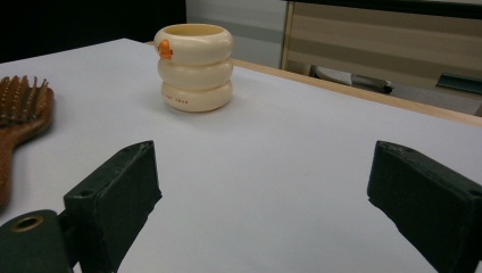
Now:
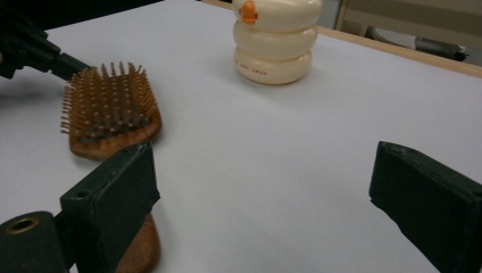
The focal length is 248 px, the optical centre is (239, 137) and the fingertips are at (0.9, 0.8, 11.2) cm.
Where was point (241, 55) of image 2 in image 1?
[166, 87]
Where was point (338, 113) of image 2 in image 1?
[252, 134]
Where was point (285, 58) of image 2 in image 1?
[205, 88]
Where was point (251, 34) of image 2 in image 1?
[173, 68]
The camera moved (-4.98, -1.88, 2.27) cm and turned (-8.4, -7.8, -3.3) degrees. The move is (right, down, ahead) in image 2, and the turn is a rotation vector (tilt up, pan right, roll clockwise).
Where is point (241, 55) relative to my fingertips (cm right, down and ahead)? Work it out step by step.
In image 1: (166, 87)
Lens distortion: small
Without the rotation = (166, 87) rotated by (8.4, 7.8, 3.3) degrees = (203, 47)
Parallax in x = 203 - 241 = -38 px
Pixels from centre = 203 - 239 = -36 px
Depth = (focal length * move right - pixels from centre * move ahead) / parallax = (248 * (-4.98) - (-36) * 2.27) / (-38) = (-1235.04 - (-81.72)) / (-38) = -1153.32 / (-38) = 30.4 cm
Right of the camera = (x - centre x) * depth / focal length = (241 - 239) * 30.4 / 248 = 0.2 cm
Down from the camera = (y - centre y) * depth / focal length = (55 - 137) * 30.4 / 248 = -10.1 cm
From the fingertips = (right, down, depth) - fingertips = (0.2, -10.1, 30.4) - (0.9, 0.8, 11.2) = (-0.7, -10.9, 19.2) cm
Between the fingers? no
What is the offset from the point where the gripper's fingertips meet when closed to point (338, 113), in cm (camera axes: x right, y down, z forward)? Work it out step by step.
In image 1: (252, 134)
Lens distortion: small
Without the rotation = (252, 134) rotated by (8.4, 7.8, 3.3) degrees = (288, 99)
Parallax in x = 288 - 338 = -50 px
Pixels from centre = 288 - 239 = 49 px
Depth = (focal length * move right - pixels from centre * move ahead) / parallax = (248 * (-4.98) - 49 * 2.27) / (-50) = (-1235.04 - 111.23) / (-50) = -1346.27 / (-50) = 26.9 cm
Right of the camera = (x - centre x) * depth / focal length = (338 - 239) * 26.9 / 248 = 10.7 cm
Down from the camera = (y - centre y) * depth / focal length = (113 - 137) * 26.9 / 248 = -2.6 cm
From the fingertips = (right, down, depth) - fingertips = (10.7, -2.6, 26.9) - (0.9, 0.8, 11.2) = (9.8, -3.4, 15.7) cm
Between the fingers? no
